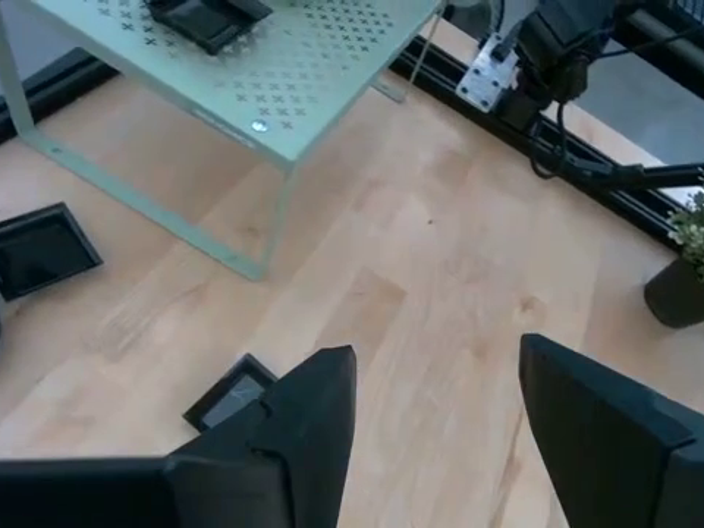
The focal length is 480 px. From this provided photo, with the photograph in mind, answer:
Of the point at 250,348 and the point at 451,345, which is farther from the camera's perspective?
the point at 451,345

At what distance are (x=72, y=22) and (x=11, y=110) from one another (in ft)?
0.480

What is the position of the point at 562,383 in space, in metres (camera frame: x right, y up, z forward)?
(0.037, -0.021, 0.081)

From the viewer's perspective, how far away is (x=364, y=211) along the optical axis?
0.482 metres

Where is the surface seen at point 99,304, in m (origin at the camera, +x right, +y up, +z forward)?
(-0.185, -0.030, 0.363)

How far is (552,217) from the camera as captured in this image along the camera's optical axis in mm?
564

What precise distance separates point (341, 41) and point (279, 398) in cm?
33.5

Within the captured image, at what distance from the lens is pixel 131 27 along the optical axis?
30.0 centimetres

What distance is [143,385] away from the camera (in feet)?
1.124

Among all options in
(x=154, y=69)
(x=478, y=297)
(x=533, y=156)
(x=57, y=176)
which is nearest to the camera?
(x=154, y=69)

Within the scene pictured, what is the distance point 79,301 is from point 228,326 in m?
0.105

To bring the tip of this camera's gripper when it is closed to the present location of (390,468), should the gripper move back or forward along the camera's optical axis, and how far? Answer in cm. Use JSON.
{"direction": "forward", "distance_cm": 25.0}

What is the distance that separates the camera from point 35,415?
316 millimetres

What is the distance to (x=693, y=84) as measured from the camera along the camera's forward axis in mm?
836

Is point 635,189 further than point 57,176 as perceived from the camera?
Yes

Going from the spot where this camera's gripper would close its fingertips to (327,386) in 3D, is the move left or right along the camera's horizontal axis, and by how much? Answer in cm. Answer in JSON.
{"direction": "left", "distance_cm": 2.3}

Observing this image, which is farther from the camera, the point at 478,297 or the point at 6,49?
the point at 478,297

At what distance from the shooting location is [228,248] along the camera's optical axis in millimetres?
415

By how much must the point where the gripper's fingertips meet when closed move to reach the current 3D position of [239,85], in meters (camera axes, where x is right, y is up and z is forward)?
(-0.088, 0.131, 0.193)

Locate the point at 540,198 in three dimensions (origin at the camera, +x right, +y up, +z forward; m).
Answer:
(0.235, 0.081, 0.576)

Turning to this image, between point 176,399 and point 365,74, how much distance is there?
26.9 centimetres

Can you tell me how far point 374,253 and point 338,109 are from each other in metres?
0.172

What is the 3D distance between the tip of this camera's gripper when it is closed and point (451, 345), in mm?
334

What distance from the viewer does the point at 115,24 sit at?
0.297 meters

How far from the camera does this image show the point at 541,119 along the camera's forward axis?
0.620 m

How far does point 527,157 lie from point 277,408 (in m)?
0.612

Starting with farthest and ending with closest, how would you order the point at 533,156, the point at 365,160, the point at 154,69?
1. the point at 533,156
2. the point at 365,160
3. the point at 154,69
